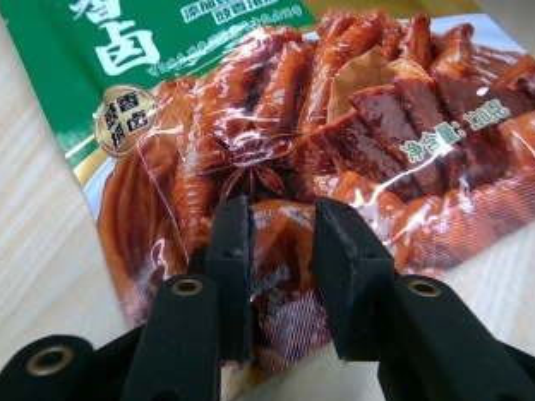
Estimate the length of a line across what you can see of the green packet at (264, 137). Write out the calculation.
Actual size: about 17.1 cm
Opposite edges: (90, 209), (509, 38)
Apparent size = sqrt((509 - 90)^2 + (209 - 38)^2) = 453 px
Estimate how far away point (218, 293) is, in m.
0.069
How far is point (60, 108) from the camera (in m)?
0.140
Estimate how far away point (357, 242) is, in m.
0.075
